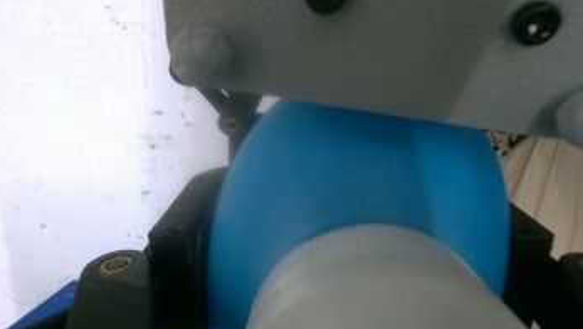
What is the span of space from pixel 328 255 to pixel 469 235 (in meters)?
0.032

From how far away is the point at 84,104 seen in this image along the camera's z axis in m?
0.337

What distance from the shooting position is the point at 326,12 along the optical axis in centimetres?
5.3

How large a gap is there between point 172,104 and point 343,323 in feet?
1.029

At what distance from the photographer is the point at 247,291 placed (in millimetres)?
73

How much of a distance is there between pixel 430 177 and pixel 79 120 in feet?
1.161

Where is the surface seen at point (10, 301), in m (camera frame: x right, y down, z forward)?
(-0.305, 0.149, 0.395)

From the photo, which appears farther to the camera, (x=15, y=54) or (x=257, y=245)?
(x=15, y=54)

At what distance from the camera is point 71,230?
0.368 metres

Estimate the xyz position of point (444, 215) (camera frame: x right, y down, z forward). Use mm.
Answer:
(30, 10, 71)

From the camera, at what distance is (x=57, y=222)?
1.207 ft

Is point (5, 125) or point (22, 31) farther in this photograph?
point (5, 125)

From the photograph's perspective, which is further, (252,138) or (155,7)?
(155,7)

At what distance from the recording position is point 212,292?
79mm

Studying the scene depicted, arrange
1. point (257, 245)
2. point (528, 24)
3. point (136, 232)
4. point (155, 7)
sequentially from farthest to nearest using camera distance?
point (136, 232) > point (155, 7) > point (257, 245) > point (528, 24)

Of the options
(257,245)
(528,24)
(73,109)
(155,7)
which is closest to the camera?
(528,24)

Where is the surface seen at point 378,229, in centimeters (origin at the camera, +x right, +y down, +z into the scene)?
(1.6, 1.2, 6.6)

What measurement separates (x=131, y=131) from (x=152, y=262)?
29.3 cm

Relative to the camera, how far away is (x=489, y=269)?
74 mm

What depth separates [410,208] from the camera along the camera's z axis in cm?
7.0

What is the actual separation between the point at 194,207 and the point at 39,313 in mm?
339

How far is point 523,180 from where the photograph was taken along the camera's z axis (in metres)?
0.413
